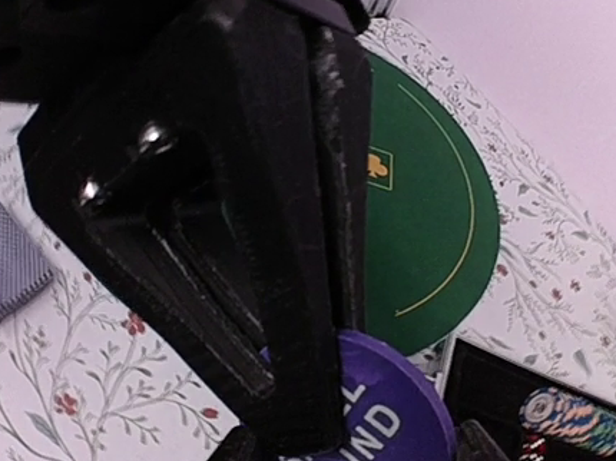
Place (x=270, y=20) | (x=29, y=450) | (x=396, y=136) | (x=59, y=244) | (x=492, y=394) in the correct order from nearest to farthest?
1. (x=270, y=20)
2. (x=29, y=450)
3. (x=59, y=244)
4. (x=492, y=394)
5. (x=396, y=136)

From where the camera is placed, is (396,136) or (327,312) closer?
(327,312)

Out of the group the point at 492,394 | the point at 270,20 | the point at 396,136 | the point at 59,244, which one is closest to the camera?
the point at 270,20

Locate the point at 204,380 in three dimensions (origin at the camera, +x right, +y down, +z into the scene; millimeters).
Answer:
(-21, 29, 92)

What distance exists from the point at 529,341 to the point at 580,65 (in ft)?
1.219

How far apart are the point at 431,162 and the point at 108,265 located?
49.0 centimetres

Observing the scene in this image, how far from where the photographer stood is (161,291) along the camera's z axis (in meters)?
0.090

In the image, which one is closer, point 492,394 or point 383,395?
point 383,395

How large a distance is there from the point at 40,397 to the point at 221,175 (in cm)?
28.5

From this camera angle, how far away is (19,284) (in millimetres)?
292

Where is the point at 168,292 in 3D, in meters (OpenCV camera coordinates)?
(-0.027, 0.012, 0.090)

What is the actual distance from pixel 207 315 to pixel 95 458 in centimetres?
24.3

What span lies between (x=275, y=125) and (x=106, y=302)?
303 mm

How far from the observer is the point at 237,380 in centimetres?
8.9

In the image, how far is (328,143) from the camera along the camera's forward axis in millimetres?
89

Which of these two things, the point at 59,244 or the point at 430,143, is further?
the point at 430,143

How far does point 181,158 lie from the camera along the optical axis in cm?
8.1

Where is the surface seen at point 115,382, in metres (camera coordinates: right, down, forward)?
(-0.129, 0.102, 0.300)

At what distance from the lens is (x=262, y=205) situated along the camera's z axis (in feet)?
0.236

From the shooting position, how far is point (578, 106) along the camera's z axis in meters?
0.562

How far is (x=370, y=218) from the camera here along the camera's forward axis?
1.494 ft

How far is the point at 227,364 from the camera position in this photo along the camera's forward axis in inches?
3.50

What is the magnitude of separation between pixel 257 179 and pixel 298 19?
34 millimetres
